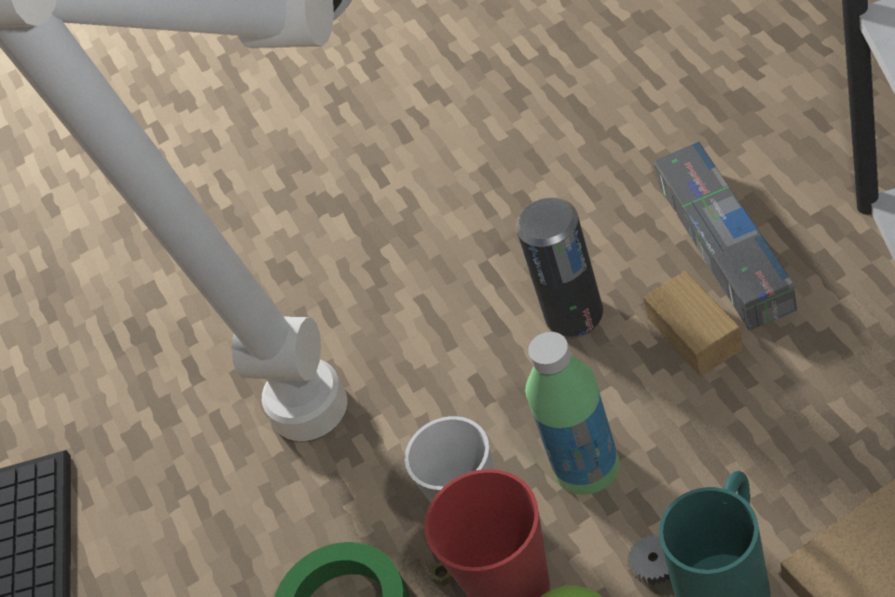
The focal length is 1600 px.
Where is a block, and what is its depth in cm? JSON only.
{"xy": [693, 323], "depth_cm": 135.0}
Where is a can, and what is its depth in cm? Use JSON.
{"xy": [559, 266], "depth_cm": 133.5}
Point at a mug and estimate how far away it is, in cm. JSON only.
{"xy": [714, 543], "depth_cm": 122.8}
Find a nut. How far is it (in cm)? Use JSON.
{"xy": [443, 579], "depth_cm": 128.3}
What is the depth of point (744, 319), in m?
1.37
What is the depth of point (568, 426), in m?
1.24
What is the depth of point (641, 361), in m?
1.38
